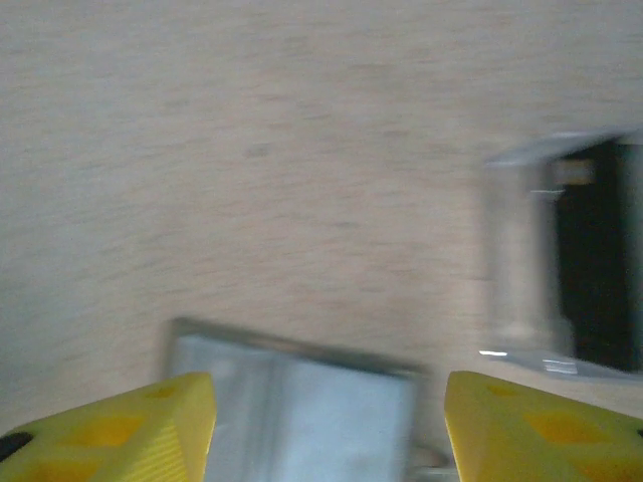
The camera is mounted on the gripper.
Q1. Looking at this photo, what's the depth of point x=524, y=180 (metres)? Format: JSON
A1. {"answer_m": 0.209}

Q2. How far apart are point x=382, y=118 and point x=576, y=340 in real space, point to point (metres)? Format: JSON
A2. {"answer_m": 0.151}

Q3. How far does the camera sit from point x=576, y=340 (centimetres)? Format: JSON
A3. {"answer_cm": 18.2}

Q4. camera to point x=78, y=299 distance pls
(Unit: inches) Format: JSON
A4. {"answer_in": 10.1}

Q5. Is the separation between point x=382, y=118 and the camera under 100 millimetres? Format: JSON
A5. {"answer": false}

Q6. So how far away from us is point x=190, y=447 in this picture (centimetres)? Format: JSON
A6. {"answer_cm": 7.9}

